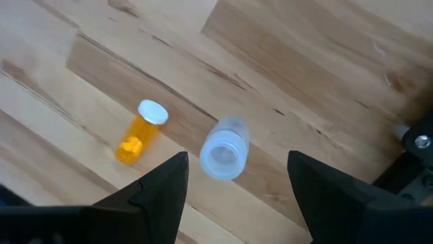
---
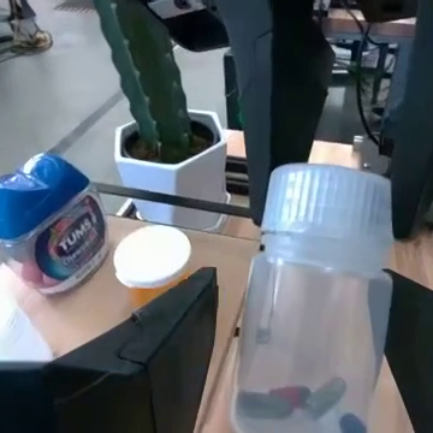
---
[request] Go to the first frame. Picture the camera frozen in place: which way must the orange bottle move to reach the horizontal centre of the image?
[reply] right
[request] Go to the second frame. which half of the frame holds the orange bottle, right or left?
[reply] left
